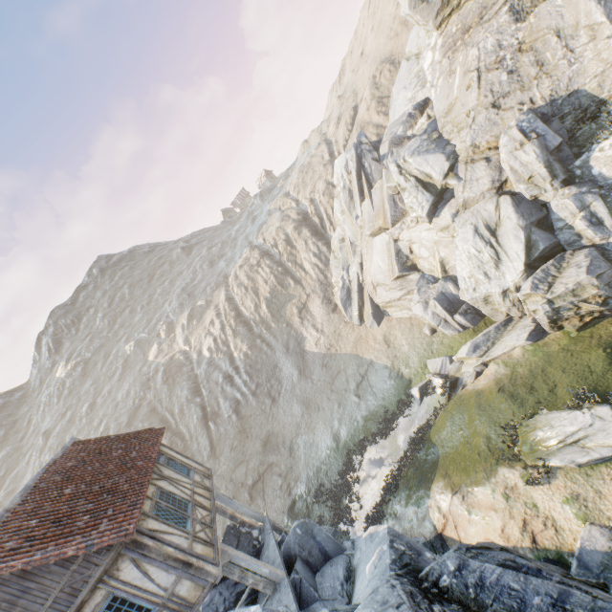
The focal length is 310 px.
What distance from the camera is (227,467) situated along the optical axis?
30.4 metres

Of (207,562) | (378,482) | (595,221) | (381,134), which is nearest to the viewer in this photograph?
(207,562)

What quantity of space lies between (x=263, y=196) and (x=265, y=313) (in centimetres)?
4432

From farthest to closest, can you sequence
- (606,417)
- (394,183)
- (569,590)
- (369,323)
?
(369,323)
(394,183)
(606,417)
(569,590)

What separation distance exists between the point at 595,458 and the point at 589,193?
11300mm

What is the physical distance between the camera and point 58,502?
9516 mm

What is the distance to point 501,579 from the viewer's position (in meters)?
6.50

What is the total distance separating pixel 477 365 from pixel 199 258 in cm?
7352

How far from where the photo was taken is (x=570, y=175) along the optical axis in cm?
1477

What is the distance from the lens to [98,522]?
27.8 ft

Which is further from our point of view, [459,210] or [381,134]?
[381,134]

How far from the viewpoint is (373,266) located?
27344 mm

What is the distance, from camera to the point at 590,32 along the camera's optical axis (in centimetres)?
1305

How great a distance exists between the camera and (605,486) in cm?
944

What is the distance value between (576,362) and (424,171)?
1441 centimetres

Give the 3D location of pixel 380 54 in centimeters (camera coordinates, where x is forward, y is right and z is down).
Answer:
(4206, 1019, -3464)

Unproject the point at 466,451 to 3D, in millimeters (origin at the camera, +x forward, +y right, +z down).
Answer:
(14625, 7655, 6970)

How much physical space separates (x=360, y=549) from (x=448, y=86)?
2583 cm

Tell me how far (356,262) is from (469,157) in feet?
45.7

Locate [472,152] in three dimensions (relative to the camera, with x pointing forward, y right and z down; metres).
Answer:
(18.41, 10.04, -9.23)

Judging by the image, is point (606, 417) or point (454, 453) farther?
point (454, 453)

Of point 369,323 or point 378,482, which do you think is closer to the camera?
point 378,482

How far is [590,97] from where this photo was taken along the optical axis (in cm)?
1374
